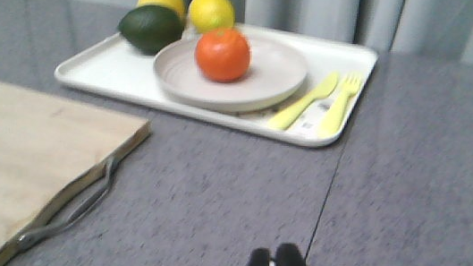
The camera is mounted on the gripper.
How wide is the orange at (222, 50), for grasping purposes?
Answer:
I'd put it at 0.069 meters.
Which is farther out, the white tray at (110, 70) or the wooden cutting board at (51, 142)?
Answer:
The white tray is deeper.
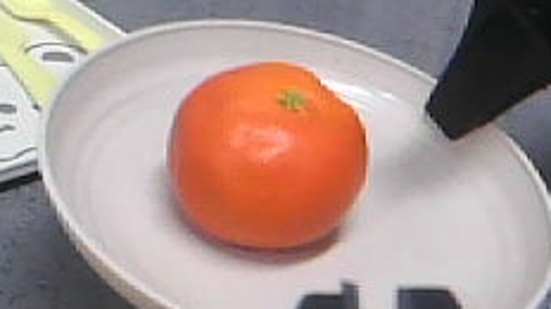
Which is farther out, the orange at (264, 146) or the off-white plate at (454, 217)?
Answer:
The off-white plate is deeper.
